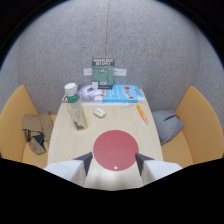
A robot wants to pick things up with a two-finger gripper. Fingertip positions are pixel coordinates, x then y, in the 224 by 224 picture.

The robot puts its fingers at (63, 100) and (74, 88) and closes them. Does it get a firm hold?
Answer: Yes

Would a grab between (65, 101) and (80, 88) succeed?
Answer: Yes

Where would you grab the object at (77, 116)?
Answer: [[63, 98], [81, 92]]

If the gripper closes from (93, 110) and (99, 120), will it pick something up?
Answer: No

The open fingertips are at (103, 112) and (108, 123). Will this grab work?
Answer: No

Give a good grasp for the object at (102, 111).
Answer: [[94, 118], [105, 109]]

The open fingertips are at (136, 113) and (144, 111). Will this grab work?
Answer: Yes

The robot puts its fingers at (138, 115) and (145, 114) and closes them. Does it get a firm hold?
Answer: Yes

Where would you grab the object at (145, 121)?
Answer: [[138, 118], [145, 112]]

